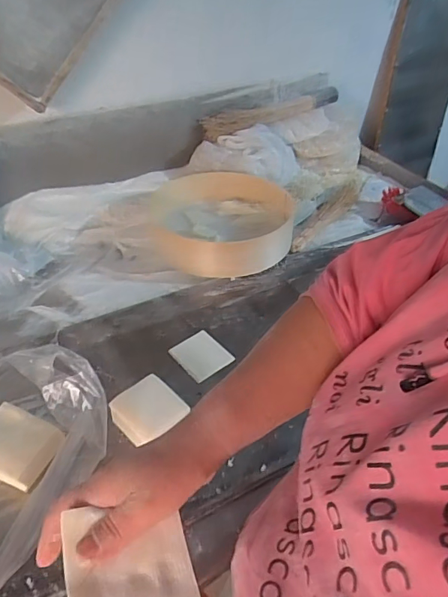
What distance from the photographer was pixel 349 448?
276 millimetres

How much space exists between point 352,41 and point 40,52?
974mm

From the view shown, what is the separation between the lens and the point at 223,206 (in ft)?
3.452

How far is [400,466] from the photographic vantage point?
23.4 centimetres

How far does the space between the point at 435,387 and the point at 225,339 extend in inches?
20.20

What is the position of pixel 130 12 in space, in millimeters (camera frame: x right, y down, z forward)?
(-194, -594, 944)

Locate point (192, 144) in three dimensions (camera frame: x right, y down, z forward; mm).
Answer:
(-80, -390, 1149)

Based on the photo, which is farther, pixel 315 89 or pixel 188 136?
pixel 315 89

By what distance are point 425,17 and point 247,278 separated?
107.7 cm

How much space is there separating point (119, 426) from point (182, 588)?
0.307 meters

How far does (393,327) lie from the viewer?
30.6 centimetres

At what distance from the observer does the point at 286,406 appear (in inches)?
14.69

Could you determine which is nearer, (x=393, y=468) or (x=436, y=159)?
(x=393, y=468)

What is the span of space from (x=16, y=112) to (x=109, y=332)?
463 millimetres

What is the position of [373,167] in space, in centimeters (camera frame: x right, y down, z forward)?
(42.1, -36.7, 127.5)

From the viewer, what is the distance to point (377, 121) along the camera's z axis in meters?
1.479

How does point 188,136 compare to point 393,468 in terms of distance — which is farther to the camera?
point 188,136

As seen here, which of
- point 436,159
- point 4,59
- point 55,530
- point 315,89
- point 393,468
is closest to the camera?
point 393,468

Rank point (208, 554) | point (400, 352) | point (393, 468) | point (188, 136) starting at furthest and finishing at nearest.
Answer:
point (188, 136)
point (208, 554)
point (400, 352)
point (393, 468)

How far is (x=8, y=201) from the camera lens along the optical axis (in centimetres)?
96.1

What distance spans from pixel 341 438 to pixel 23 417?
430mm

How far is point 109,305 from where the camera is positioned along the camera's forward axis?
2.698 ft

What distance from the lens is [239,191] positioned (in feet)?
3.467
